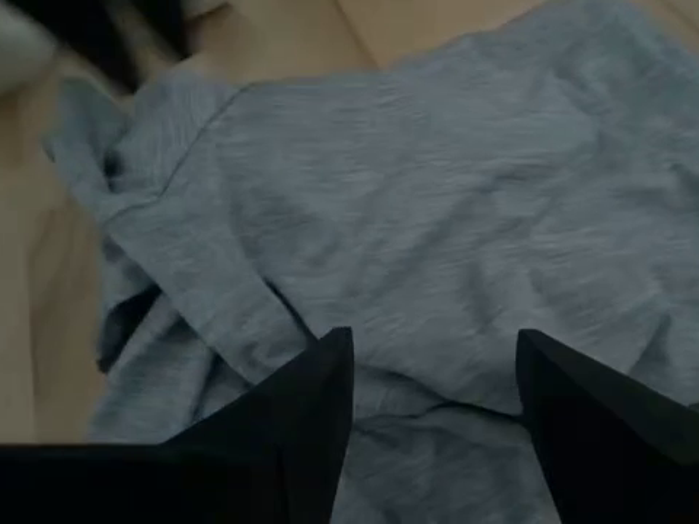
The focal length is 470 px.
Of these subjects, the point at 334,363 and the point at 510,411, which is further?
the point at 510,411

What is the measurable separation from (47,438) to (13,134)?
16.9 centimetres

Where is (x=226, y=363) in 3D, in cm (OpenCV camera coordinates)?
(-4.4, 3.7, 17.5)

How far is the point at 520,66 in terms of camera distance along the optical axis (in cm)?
21.8

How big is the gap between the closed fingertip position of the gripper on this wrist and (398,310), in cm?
5.9

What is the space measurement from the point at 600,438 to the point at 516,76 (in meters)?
0.190

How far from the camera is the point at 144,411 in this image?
0.174 m

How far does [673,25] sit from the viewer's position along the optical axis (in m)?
0.240

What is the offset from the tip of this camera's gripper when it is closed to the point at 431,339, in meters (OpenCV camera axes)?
(0.008, 0.007, 0.051)

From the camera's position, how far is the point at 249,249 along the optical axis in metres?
0.187

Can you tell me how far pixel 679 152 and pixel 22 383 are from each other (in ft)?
0.911

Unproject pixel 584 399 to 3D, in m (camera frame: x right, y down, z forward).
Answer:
(0.037, 0.022, 0.071)

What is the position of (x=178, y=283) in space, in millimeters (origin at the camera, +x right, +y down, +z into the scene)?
(-63, 8, 181)

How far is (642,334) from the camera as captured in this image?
14.7cm

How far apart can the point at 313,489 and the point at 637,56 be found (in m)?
0.234

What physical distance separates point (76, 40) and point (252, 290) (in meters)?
0.129

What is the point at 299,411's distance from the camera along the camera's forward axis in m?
0.067

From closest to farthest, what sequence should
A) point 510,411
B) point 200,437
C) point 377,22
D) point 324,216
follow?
point 200,437
point 510,411
point 324,216
point 377,22

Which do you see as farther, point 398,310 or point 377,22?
point 377,22

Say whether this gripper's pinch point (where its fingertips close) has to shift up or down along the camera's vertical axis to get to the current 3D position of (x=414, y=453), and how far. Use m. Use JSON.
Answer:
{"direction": "down", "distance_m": 0.042}

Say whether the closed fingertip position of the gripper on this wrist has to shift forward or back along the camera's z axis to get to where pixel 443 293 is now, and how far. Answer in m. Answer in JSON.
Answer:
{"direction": "forward", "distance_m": 0.061}

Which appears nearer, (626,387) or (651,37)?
(626,387)

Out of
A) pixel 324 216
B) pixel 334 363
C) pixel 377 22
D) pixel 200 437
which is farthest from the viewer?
pixel 377 22

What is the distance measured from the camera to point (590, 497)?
7.0 cm

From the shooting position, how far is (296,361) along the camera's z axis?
0.282 feet

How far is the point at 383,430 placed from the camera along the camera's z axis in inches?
6.00

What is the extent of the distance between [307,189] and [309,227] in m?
0.018
